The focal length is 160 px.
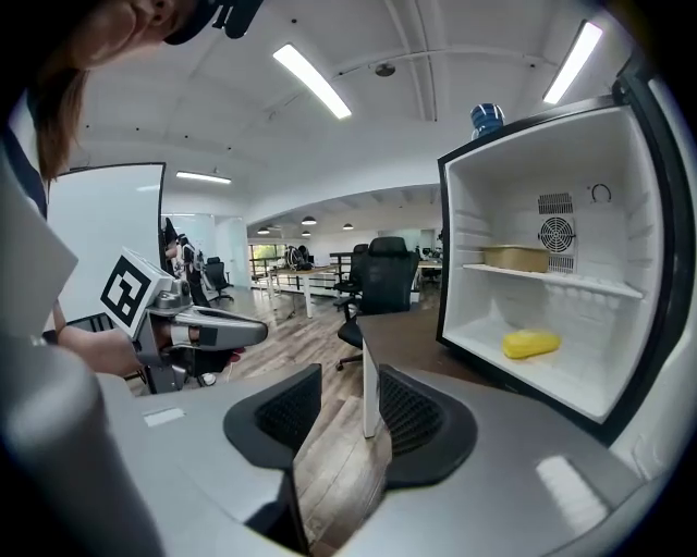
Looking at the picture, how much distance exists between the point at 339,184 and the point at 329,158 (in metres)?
0.624

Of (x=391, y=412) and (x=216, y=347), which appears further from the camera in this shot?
(x=216, y=347)

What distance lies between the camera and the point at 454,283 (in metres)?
0.347

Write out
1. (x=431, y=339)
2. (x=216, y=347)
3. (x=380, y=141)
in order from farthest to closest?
(x=380, y=141) > (x=431, y=339) > (x=216, y=347)

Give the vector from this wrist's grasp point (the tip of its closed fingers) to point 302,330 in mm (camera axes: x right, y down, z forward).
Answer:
(-635, 646, 2093)

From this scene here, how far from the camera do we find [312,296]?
12.814ft

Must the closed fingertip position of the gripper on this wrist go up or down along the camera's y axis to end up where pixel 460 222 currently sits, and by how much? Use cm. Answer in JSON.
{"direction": "up", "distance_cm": 18.6}

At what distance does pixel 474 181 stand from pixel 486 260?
0.203m

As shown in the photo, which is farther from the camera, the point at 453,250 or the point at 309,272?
the point at 309,272

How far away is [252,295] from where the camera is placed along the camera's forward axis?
4218 millimetres

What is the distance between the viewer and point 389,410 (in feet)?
0.279

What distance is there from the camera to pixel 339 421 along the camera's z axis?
85.4cm

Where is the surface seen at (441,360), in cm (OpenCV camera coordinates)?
(22.6, 19.6, 34.5)

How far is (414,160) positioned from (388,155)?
0.481 m

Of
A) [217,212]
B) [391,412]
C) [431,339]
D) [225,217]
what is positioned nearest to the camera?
[391,412]

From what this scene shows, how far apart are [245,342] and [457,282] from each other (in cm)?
42.4

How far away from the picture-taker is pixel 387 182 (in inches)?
104.16

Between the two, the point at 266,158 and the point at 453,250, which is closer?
the point at 453,250

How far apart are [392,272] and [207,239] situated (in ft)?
16.634

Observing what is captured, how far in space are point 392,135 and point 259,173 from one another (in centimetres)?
345.4

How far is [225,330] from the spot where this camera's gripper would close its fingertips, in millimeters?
128

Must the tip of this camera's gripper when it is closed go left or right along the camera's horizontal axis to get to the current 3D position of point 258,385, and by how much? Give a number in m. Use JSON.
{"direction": "left", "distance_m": 0.031}

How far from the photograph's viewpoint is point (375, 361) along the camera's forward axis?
381mm

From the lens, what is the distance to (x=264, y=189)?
375.2 centimetres

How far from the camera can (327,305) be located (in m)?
3.213

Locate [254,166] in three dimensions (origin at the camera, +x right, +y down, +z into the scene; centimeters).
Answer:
(-238.1, -287.8, 335.5)

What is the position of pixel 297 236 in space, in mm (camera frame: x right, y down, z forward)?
(-1570, -1362, 4917)
